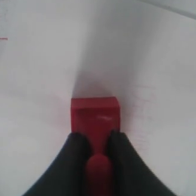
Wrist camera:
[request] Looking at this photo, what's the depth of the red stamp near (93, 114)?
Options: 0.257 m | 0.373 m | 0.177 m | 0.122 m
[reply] 0.122 m
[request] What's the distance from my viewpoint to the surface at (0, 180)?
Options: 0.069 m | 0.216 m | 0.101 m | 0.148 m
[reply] 0.148 m
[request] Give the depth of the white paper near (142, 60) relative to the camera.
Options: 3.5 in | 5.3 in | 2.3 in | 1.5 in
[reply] 5.3 in
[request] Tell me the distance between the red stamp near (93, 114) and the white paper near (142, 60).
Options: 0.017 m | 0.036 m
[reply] 0.036 m
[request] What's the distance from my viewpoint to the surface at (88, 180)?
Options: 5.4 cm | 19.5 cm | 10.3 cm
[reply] 10.3 cm
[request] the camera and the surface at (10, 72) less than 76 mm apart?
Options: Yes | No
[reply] No
